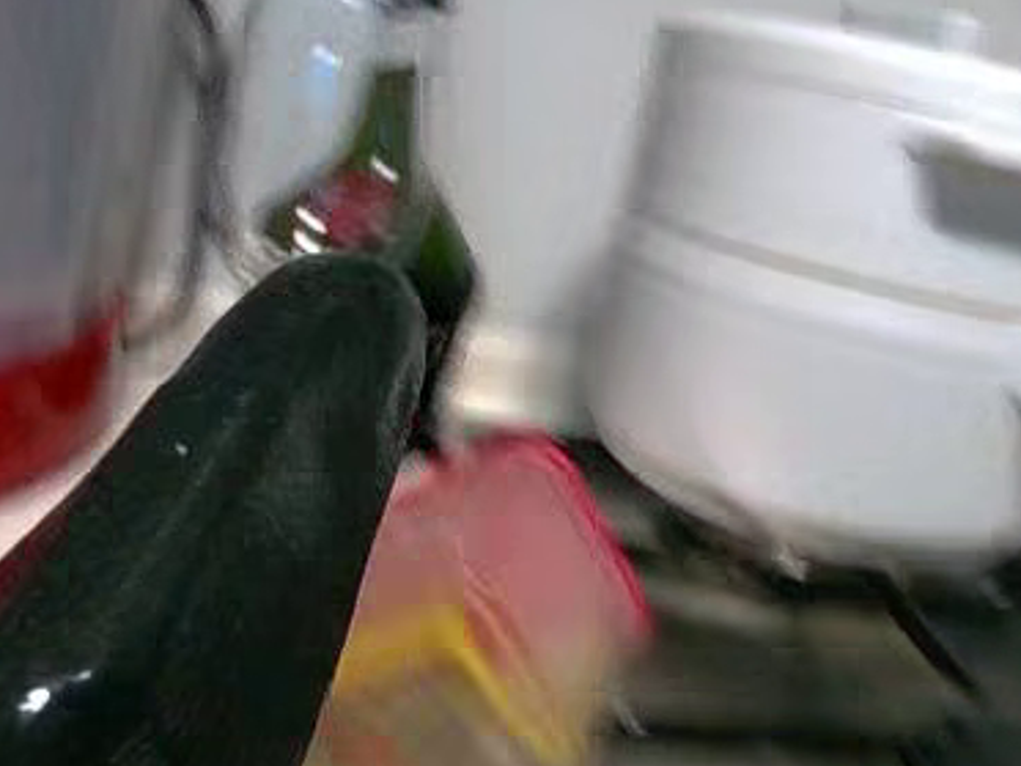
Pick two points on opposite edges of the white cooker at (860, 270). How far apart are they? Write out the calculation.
Actual size ≈ 17.1 cm
Endpoints: (796, 554), (911, 45)
Apparent size = √((911 − 796)² + (554 − 45)²) = 522 px
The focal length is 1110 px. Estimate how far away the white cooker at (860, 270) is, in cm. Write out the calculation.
Distance from the camera = focal length × actual size / apparent size = 1110 × 17.1 / 522 = 36.4 cm
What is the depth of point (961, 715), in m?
0.291
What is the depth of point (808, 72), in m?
0.362
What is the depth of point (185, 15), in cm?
50.5
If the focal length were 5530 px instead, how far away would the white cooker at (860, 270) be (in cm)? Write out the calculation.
Distance from the camera = focal length × actual size / apparent size = 5530 × 17.1 / 522 = 181.2 cm
